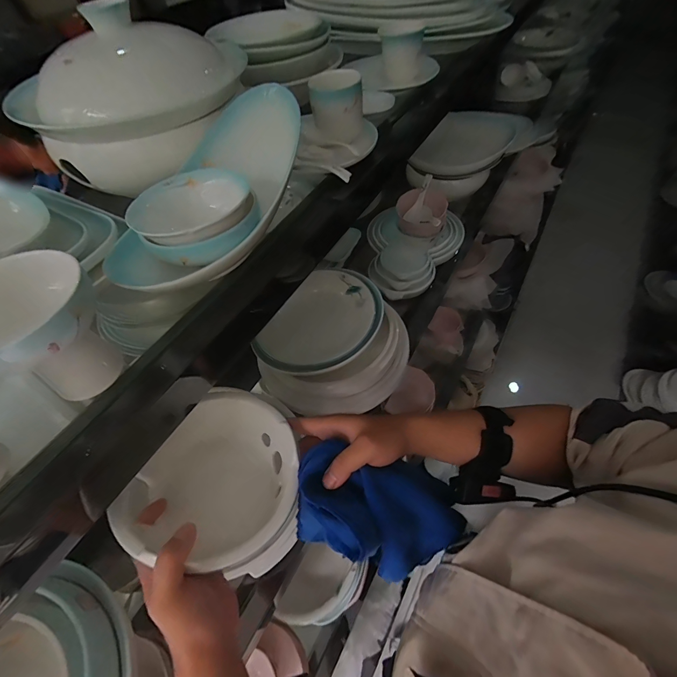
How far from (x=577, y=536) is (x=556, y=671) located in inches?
3.24

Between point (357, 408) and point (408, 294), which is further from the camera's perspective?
point (408, 294)

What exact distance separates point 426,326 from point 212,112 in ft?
2.437

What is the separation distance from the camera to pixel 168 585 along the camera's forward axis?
27.4 centimetres

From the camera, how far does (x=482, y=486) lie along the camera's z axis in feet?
1.284

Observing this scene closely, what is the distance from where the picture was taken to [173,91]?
0.480 meters

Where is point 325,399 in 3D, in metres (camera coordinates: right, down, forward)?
(-0.023, 0.105, 0.607)

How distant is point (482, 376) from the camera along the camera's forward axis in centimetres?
141.2

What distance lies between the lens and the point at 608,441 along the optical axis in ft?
1.107

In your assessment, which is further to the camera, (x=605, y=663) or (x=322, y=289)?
(x=322, y=289)

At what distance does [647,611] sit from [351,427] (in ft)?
0.811

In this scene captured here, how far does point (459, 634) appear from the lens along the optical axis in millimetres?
293

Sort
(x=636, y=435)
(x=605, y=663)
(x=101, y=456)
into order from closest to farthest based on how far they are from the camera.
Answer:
(x=605, y=663) < (x=636, y=435) < (x=101, y=456)

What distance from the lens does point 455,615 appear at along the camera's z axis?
0.307m

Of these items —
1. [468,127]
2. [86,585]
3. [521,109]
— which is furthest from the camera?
[521,109]

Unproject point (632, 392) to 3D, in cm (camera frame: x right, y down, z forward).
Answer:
(126.7, 23.1, 151.1)

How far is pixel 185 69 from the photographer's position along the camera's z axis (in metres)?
0.470

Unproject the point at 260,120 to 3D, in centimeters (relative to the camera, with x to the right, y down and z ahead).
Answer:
(-9.2, -25.5, 40.9)

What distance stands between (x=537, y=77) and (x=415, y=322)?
3.863 ft

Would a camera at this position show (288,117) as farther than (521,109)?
No

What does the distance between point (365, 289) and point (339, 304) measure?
0.182 ft

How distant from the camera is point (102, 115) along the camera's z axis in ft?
1.456

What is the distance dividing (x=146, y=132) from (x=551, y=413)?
64.1 cm
